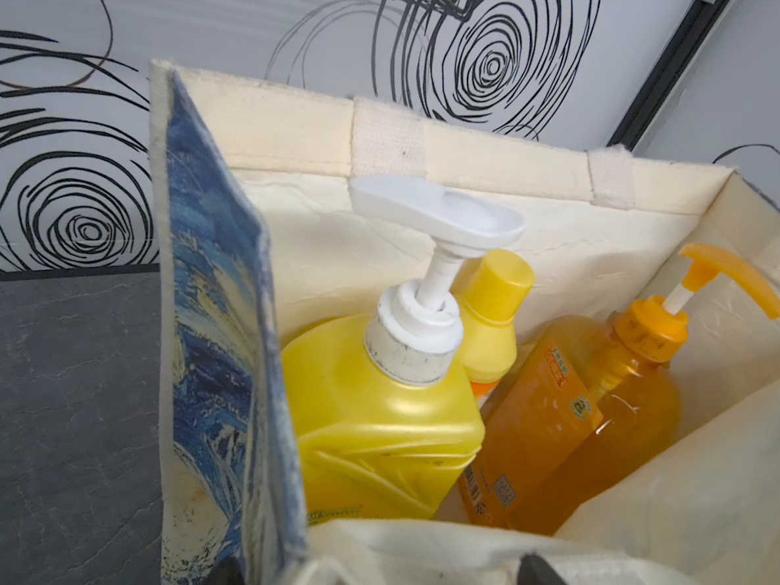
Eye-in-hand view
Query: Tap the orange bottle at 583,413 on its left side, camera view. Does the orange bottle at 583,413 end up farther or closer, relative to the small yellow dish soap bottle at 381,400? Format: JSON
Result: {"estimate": "farther"}
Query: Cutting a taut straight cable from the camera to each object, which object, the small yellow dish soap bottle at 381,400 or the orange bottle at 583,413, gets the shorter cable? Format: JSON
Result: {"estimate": "the small yellow dish soap bottle"}
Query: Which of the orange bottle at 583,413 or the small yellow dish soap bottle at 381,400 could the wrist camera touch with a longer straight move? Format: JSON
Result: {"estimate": "the orange bottle"}
